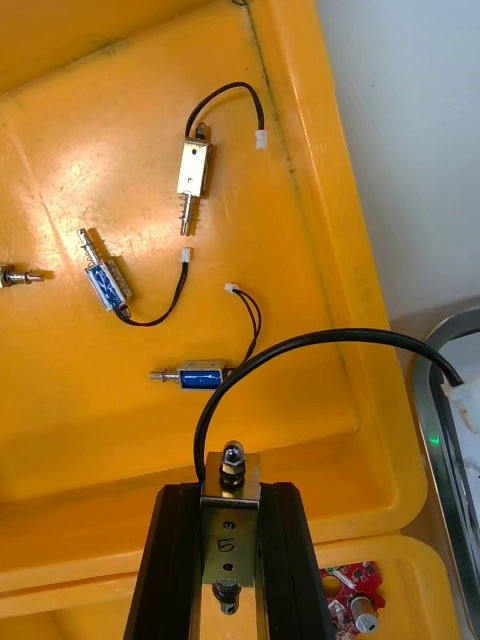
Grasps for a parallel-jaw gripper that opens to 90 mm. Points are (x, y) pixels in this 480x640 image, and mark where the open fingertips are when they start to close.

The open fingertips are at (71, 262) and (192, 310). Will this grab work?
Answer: Yes

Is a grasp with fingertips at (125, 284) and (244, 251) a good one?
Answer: No

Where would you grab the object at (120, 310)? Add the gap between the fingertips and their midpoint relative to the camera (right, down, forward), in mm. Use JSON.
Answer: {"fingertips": [[109, 227], [140, 341]], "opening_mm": 76, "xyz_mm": [-67, -15, 251]}

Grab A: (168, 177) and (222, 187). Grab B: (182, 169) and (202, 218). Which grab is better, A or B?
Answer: A

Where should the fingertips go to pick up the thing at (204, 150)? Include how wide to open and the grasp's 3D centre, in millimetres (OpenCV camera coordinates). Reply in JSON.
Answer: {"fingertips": [[164, 183], [224, 195]], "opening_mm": 36, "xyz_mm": [-21, -71, 230]}

